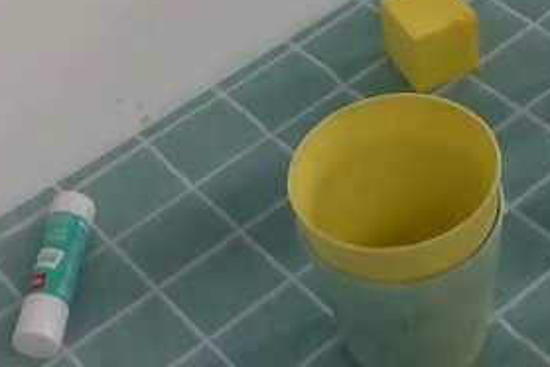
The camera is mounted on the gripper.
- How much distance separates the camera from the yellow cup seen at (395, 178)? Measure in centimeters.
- 47.2 cm
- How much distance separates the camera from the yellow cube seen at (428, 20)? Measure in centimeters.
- 58.6 cm
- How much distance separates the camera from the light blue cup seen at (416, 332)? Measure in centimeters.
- 45.1 cm
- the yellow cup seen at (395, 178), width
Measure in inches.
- 3.0 in
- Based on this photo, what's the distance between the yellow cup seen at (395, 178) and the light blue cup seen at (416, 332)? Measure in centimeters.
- 6.4 cm
